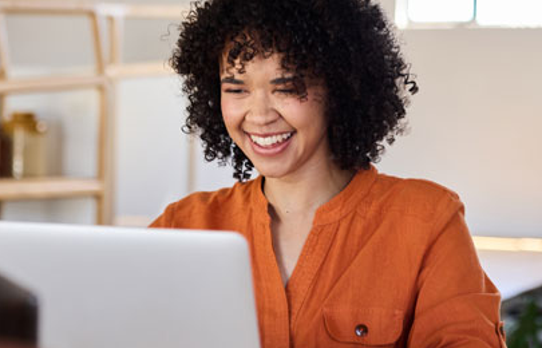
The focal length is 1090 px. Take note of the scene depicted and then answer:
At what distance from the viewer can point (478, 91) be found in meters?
7.95

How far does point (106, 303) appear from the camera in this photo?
115 cm

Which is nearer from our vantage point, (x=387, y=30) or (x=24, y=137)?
(x=387, y=30)

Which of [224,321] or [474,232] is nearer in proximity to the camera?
[224,321]

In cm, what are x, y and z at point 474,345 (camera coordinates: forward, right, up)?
(167, 31, -27)

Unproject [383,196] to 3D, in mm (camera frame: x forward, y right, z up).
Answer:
(1929, 200, -39)

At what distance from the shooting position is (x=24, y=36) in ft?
31.0

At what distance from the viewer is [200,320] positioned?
116cm

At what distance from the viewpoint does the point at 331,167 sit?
6.65 feet

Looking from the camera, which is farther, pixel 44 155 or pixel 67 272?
pixel 44 155

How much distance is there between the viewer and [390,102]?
2134mm

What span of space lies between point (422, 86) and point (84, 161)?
4195 millimetres

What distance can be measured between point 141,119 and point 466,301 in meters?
3.36

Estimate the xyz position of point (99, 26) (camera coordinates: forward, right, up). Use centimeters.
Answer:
(429, -67, 58)

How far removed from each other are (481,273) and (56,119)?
3.04 m

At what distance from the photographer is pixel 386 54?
2.10m

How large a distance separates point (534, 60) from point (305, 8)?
612cm

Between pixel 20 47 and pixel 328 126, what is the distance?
7862mm

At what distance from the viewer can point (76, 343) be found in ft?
3.91

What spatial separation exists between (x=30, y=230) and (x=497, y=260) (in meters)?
4.62

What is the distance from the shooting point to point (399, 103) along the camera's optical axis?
2.18 m

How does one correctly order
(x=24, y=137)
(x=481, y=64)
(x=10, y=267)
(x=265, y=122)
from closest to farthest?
(x=10, y=267) → (x=265, y=122) → (x=24, y=137) → (x=481, y=64)

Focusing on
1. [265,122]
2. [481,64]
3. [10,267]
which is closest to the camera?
[10,267]
